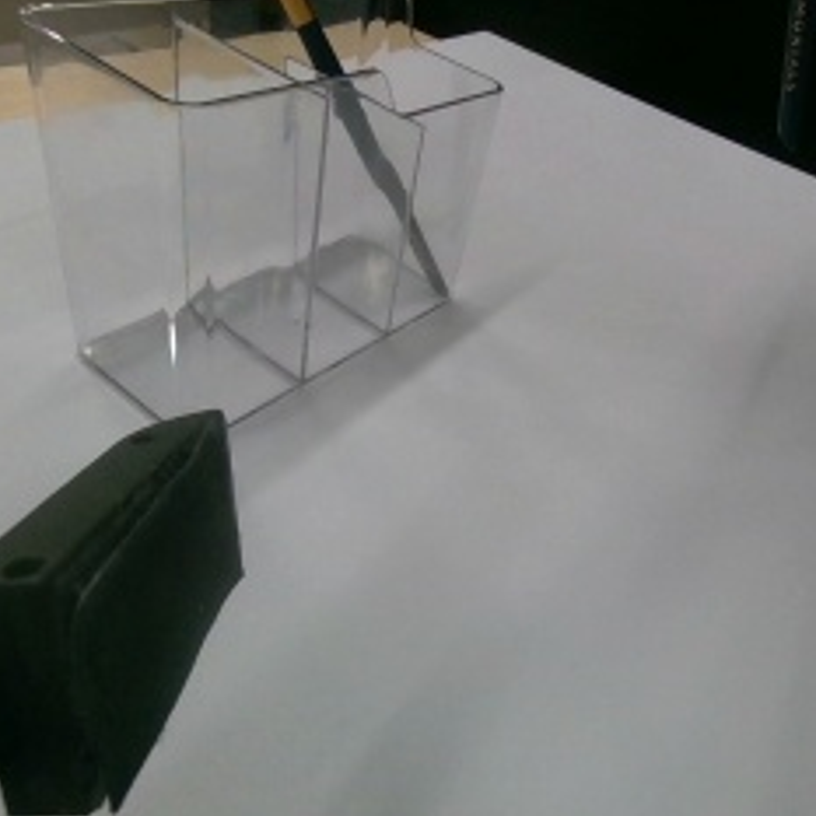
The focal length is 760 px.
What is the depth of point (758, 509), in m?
0.250
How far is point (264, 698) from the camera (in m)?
0.169
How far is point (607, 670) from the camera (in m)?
0.193
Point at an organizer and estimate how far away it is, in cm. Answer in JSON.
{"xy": [260, 183], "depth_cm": 18.2}
